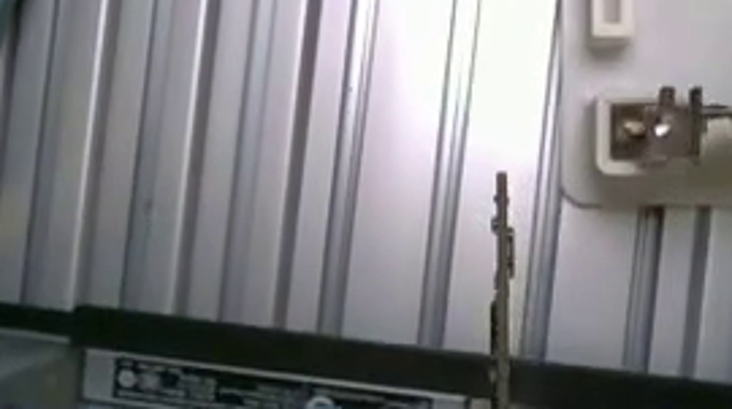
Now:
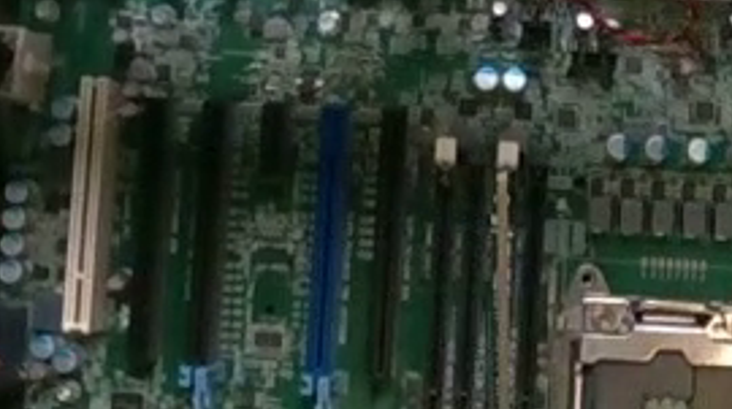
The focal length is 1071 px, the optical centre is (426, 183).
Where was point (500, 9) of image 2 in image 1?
out of view
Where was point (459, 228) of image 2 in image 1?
out of view
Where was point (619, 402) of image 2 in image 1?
out of view
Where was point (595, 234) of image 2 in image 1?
out of view
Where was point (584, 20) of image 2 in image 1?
out of view
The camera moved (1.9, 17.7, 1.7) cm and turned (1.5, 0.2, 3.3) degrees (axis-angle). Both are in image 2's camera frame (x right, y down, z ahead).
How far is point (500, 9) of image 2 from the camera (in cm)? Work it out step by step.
Match in image 1: out of view, so can't triangulate
Estimated depth ≈ 35.7 cm
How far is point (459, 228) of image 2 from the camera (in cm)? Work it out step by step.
Match in image 1: out of view, so can't triangulate
Estimated depth ≈ 36.2 cm
